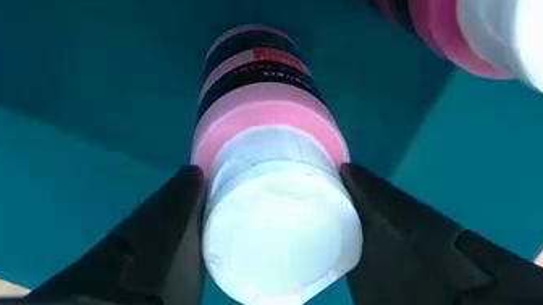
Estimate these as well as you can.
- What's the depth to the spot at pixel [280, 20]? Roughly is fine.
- 17 cm
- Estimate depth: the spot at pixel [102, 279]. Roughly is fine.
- 6 cm
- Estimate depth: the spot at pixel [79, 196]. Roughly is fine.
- 17 cm
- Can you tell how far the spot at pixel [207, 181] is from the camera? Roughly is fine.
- 10 cm
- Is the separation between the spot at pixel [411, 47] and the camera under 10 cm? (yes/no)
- no
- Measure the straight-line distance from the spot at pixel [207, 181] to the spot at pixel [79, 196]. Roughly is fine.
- 9 cm
